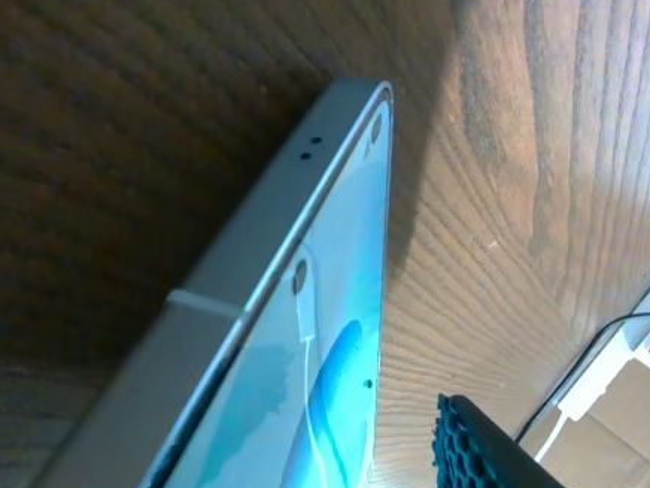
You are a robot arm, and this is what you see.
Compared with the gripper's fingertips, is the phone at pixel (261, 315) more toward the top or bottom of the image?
top

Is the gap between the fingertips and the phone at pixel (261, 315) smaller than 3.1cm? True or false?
false

